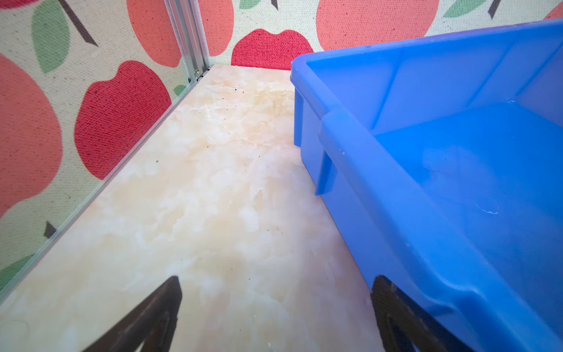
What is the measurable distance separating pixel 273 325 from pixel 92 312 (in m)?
0.125

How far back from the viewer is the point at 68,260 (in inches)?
6.18

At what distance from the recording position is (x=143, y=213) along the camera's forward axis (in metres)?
0.183

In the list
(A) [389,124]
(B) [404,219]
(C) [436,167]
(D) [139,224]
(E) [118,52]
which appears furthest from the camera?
(E) [118,52]

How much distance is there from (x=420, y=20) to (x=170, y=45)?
43.6cm

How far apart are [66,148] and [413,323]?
1.089ft

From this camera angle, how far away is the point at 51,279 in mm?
149

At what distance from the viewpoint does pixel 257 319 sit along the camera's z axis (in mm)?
132

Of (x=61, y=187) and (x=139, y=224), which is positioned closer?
(x=139, y=224)

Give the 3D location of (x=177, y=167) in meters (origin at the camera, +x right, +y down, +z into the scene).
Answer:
(-0.111, -0.005, 0.219)

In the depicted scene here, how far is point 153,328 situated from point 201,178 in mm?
148

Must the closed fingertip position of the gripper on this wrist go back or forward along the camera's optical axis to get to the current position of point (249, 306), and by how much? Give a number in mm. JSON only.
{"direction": "forward", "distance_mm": 43}

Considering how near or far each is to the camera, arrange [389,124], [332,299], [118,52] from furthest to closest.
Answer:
[118,52]
[389,124]
[332,299]

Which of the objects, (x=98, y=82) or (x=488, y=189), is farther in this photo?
(x=98, y=82)

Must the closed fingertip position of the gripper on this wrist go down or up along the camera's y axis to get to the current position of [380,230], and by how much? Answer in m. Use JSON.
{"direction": "up", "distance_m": 0.029}

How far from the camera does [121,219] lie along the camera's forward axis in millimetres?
179

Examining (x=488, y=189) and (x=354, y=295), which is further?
(x=488, y=189)

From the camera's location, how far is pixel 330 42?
367mm

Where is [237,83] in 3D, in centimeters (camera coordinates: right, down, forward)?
(-6.9, -14.3, 33.9)

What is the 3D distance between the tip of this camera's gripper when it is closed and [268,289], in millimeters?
58

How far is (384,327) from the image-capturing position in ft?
0.278

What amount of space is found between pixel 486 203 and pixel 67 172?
0.433 meters

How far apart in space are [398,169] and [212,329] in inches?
5.63

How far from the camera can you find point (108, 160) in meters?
0.271

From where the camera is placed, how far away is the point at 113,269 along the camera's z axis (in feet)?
0.501

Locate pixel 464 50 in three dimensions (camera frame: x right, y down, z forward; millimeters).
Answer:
(187, -115, 197)

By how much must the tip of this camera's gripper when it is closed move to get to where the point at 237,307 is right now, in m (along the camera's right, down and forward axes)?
(-0.027, 0.037, 0.042)
